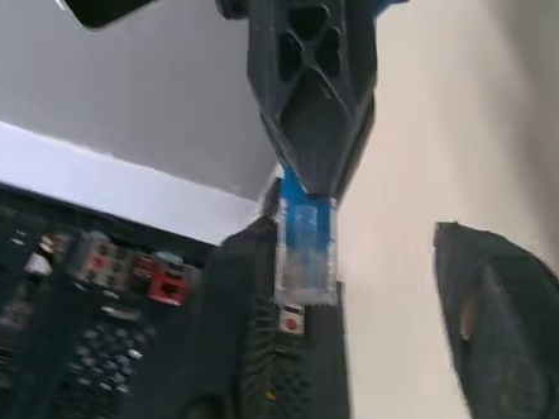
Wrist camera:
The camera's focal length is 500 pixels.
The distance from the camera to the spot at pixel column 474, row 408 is 3in.
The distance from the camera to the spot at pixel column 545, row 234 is 7in.
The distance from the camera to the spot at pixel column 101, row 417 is 10in.
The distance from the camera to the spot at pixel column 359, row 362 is 12in.
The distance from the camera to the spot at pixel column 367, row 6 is 4in.
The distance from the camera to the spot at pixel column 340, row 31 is 4in.
